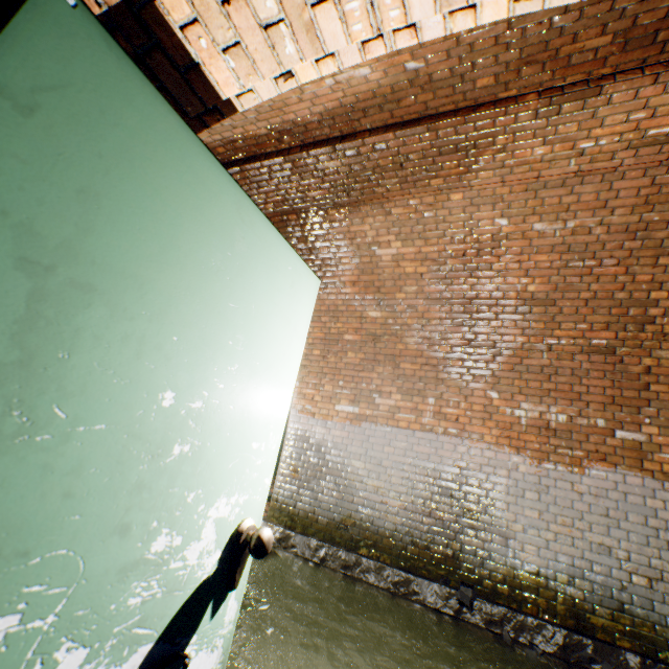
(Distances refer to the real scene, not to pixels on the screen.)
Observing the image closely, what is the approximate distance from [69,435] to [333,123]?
348cm

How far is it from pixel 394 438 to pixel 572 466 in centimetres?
206

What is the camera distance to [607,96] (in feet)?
8.18

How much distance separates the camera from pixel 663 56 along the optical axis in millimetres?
2299

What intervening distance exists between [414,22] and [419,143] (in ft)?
8.45

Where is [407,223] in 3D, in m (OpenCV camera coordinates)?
(0.92, -1.41, 4.23)

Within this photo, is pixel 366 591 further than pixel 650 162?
Yes

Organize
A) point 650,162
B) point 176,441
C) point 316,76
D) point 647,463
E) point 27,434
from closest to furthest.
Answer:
point 27,434 → point 176,441 → point 316,76 → point 650,162 → point 647,463

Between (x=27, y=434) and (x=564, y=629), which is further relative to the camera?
(x=564, y=629)

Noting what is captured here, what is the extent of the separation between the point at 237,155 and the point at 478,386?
4.15m

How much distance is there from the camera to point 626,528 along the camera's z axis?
3.45 metres

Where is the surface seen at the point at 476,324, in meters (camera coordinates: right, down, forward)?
(1.89, -0.13, 4.47)

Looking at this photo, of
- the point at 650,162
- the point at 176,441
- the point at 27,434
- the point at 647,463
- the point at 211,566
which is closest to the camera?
the point at 27,434

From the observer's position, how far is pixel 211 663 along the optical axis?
99cm

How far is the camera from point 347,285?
5.12 meters

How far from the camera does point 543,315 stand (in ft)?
13.5

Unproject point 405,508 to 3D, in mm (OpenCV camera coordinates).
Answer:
(910, 2246, 4316)

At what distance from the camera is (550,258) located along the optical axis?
152 inches

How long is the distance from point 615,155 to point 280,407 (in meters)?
3.60

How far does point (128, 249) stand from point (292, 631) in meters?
3.59

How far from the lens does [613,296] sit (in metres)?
3.77

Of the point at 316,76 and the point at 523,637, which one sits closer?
the point at 316,76

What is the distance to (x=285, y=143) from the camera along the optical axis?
3609mm
